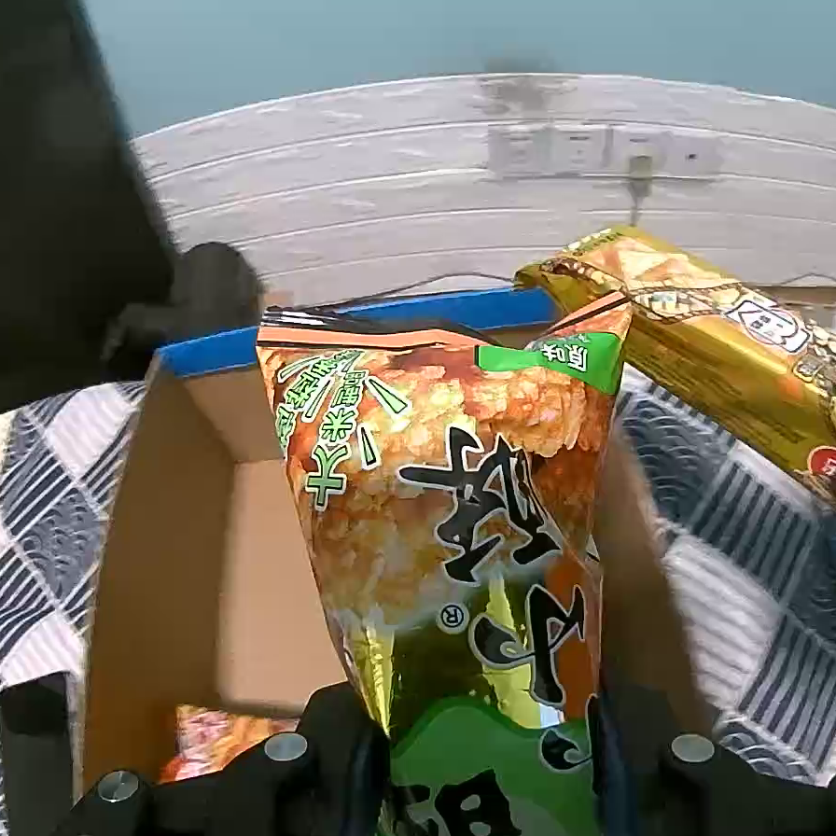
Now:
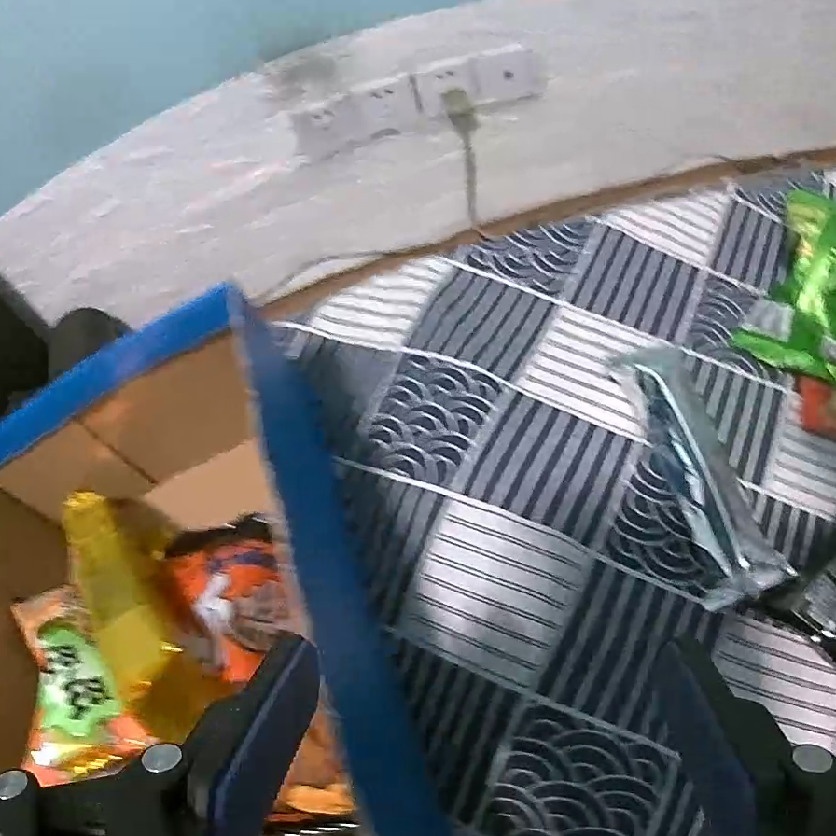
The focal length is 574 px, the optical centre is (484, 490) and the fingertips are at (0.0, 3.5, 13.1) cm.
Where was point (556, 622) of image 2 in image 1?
[755, 657]
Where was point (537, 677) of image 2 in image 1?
[738, 698]
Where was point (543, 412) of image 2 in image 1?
[753, 484]
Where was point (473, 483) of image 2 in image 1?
[702, 528]
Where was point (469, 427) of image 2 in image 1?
[692, 478]
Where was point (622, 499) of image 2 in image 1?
[804, 569]
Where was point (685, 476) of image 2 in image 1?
out of view
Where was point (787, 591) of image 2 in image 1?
out of view
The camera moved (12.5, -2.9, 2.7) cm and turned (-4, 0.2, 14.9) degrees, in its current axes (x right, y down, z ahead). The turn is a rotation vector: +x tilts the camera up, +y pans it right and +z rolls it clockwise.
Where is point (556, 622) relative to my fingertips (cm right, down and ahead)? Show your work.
In image 1: (755, 657)
Lens distortion: too large to triangulate
Depth ≈ 24.5 cm
Right of the camera ≈ 3.2 cm
Down from the camera ≈ 5.8 cm
Offset = (right, down, depth) − fingertips = (3.2, 5.8, 24.5) − (0.0, 3.5, 13.1) = (3.2, 2.3, 11.4) cm
Between the fingers? no
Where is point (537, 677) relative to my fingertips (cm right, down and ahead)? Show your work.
In image 1: (738, 698)
Lens distortion: too large to triangulate
Depth ≈ 23.5 cm
Right of the camera ≈ 2.3 cm
Down from the camera ≈ 8.0 cm
Offset = (right, down, depth) − fingertips = (2.3, 8.0, 23.5) − (0.0, 3.5, 13.1) = (2.3, 4.5, 10.4) cm
Between the fingers? no
